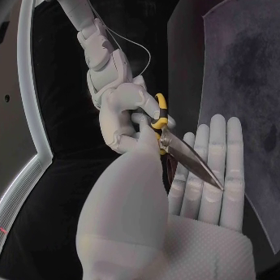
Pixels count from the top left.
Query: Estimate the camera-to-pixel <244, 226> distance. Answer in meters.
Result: 0.115 m.
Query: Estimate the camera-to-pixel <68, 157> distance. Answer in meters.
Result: 1.354 m.
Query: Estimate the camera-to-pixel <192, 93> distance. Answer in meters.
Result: 0.359 m.
